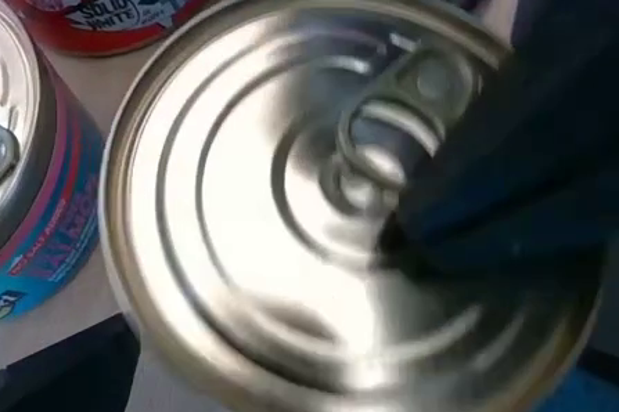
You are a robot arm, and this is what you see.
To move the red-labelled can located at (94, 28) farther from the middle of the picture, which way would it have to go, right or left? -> Left
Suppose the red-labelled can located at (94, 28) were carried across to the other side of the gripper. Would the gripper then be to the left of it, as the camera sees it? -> Yes
